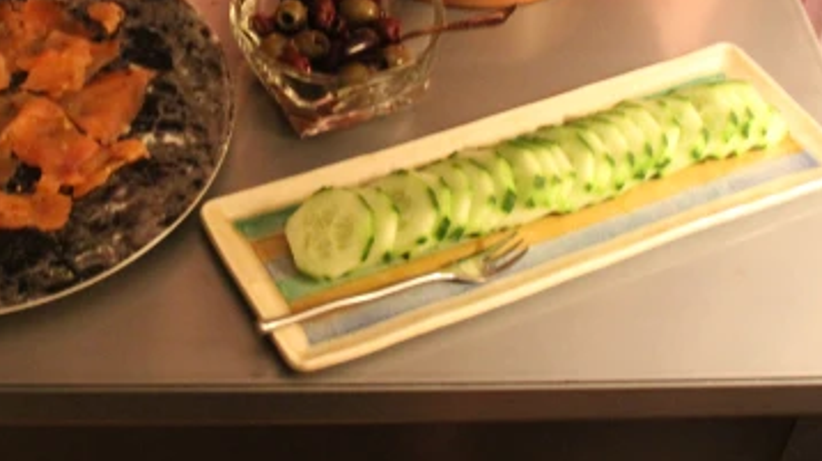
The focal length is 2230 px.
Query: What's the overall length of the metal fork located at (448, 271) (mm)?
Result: 150 millimeters
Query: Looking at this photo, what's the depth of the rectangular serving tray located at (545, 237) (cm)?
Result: 120.2 centimeters
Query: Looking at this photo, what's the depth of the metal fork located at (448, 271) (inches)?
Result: 46.4 inches
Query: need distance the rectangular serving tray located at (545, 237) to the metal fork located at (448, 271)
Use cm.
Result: 6.2 centimeters
